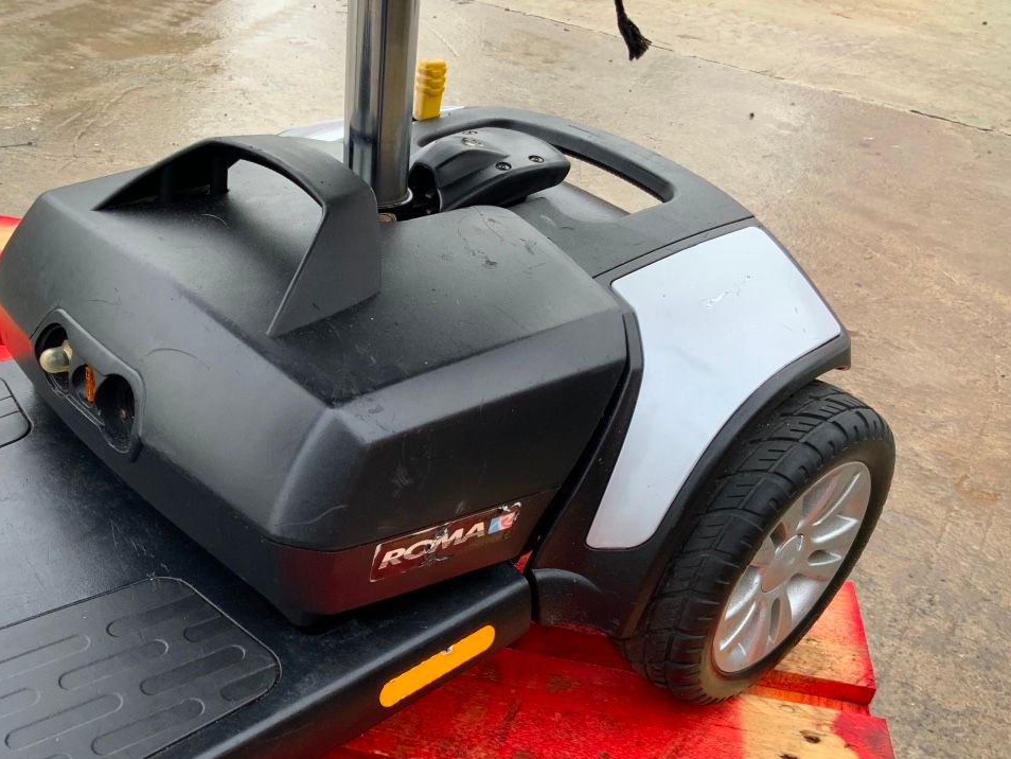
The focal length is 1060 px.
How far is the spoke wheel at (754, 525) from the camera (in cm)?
64.3
